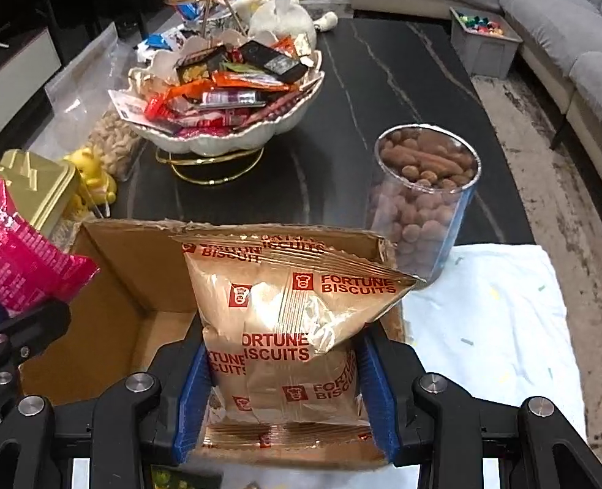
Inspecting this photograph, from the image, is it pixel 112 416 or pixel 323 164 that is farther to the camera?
pixel 323 164

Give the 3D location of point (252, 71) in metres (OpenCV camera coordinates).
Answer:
(-0.062, -0.224, 0.451)

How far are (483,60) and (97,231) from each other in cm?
159.6

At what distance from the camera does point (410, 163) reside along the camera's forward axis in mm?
334

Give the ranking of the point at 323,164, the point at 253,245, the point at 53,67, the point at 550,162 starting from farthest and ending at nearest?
the point at 53,67, the point at 550,162, the point at 323,164, the point at 253,245

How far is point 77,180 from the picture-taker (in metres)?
0.376

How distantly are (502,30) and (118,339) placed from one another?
1746mm

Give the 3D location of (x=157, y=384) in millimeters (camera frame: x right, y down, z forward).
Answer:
(-31, 32, 75)

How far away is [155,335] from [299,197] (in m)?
0.241

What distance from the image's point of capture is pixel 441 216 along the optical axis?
1.006 ft

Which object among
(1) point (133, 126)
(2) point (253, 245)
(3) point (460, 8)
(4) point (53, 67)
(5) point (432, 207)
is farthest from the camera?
(3) point (460, 8)

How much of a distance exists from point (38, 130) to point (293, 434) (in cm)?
173.8

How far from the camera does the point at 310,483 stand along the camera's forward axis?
0.278 metres

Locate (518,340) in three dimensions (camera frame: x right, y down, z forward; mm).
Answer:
(225, 104, 337)

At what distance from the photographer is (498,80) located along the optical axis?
1.375 meters

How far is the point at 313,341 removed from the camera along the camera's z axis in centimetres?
9.0

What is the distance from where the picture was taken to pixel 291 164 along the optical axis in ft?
1.674

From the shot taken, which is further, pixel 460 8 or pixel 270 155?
pixel 460 8

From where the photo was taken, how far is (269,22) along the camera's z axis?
618 millimetres

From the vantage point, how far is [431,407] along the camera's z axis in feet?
0.234

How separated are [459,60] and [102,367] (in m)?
0.829

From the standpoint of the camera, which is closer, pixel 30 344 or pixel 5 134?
pixel 30 344

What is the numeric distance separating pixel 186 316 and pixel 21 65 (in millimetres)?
1431
